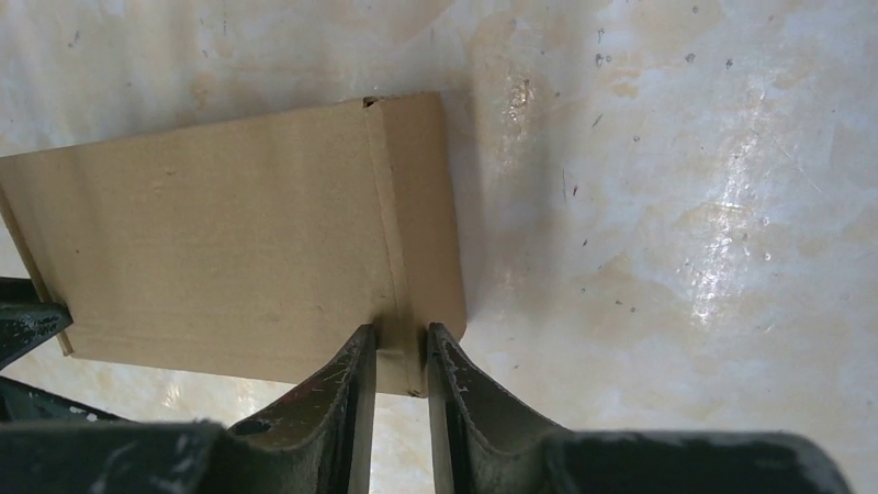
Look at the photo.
claw tip to the box near (x=232, y=238) distance: 6 centimeters
